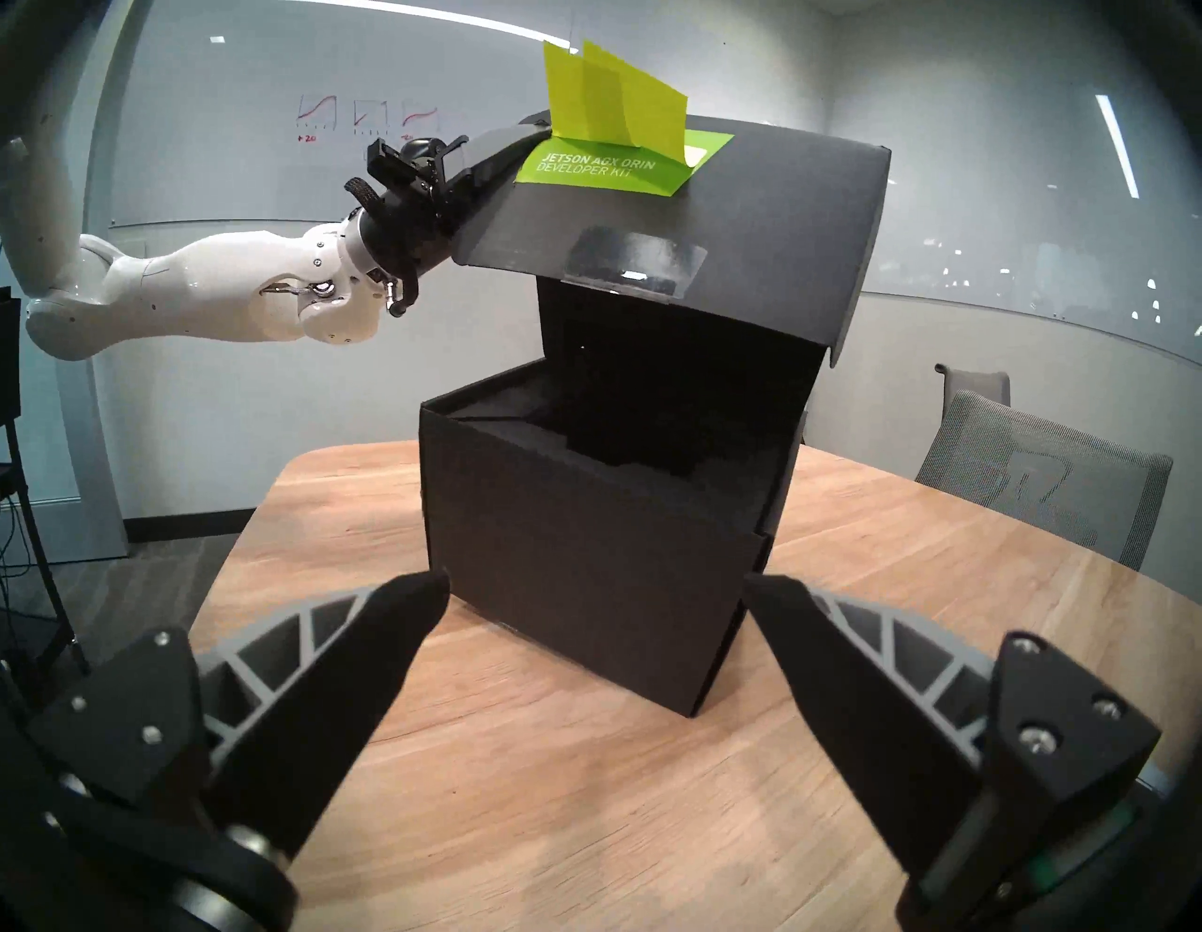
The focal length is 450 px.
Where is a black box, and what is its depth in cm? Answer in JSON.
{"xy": [607, 483], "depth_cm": 24.6}
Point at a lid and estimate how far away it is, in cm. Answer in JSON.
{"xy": [766, 237], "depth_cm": 24.1}
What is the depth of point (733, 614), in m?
0.239
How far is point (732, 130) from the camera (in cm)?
28.2
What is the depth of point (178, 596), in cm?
128.1
